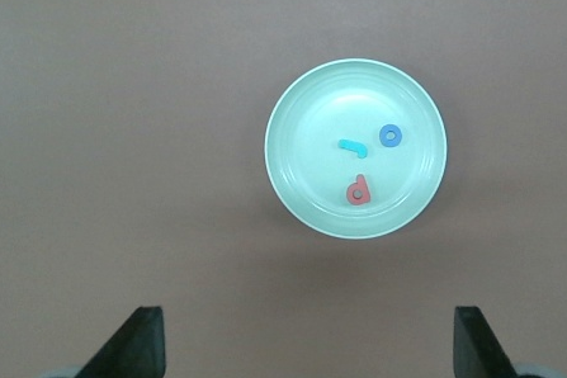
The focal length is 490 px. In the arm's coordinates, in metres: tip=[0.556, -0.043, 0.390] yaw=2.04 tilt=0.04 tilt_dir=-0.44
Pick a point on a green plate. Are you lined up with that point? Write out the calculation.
Green plate: pixel (355, 124)
Where the gripper would land: (343, 147)
Error right in the picture ≈ 0.014 m
Error up in the picture ≈ 0.024 m
Picture right, in the arm's axes = (cos(yaw), sin(yaw)) = (cos(2.04), sin(2.04)) = (-0.452, 0.892)
Picture up, in the arm's axes = (-sin(yaw), cos(yaw)) = (-0.892, -0.452)
Move = error right × picture right + error up × picture up = 0.014 × (-0.452, 0.892) + 0.024 × (-0.892, -0.452) = (-0.028, 0.002) m
New position = tip + move = (0.556, -0.043) + (-0.028, 0.002) = (0.528, -0.041) m
Distance to move = √((-0.028)² + 0.002²) = 0.028 m
Lined up (within 0.02 m)? 0.028 ≥ 0.02, so no
